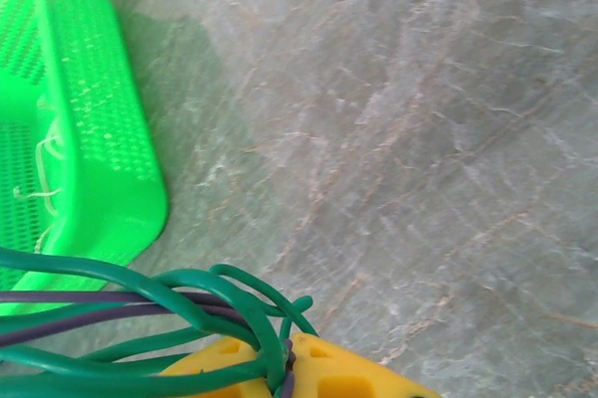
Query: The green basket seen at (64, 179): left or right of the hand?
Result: Left.
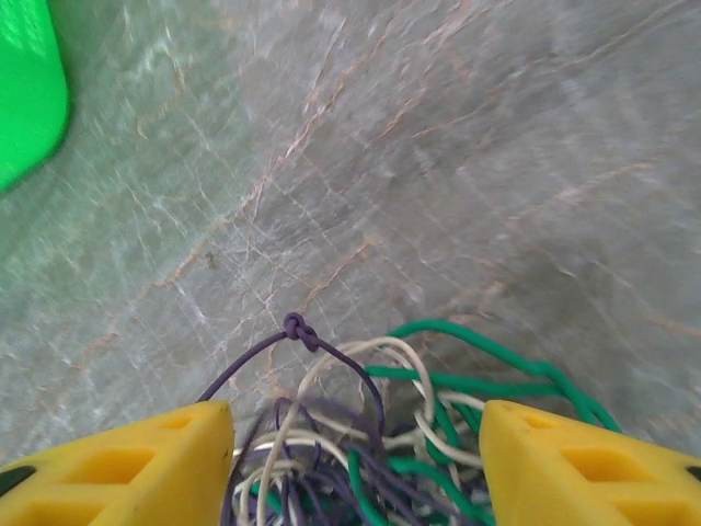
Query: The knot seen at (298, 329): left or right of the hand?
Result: Left.
